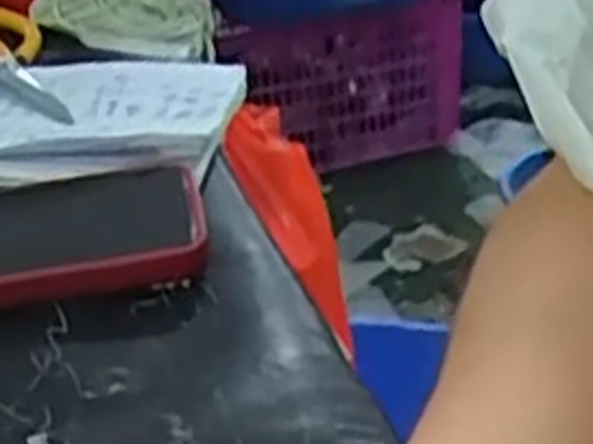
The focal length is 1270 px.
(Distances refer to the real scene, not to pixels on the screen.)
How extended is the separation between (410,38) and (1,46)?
5.822 ft

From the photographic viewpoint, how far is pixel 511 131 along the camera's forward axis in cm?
237.7

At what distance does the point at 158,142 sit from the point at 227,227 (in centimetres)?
5.2

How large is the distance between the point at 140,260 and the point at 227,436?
10.6 cm

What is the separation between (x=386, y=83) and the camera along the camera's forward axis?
2.435 m

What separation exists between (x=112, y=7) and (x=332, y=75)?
164.9cm

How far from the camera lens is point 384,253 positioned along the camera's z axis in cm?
209.0

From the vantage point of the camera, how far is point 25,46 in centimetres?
73.3

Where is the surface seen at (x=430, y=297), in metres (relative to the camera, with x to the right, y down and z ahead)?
(0.200, 0.115, 1.935)

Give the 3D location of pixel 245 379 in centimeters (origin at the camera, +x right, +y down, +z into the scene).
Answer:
(-1.8, 5.4, 43.2)

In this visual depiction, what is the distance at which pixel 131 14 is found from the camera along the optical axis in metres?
0.761

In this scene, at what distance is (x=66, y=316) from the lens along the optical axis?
0.483 metres

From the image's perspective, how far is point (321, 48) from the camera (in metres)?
2.352

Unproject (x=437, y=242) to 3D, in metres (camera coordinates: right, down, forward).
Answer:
(0.226, 0.035, 2.089)

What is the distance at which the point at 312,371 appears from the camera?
44.1 cm

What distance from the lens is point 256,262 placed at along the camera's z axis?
51.6cm
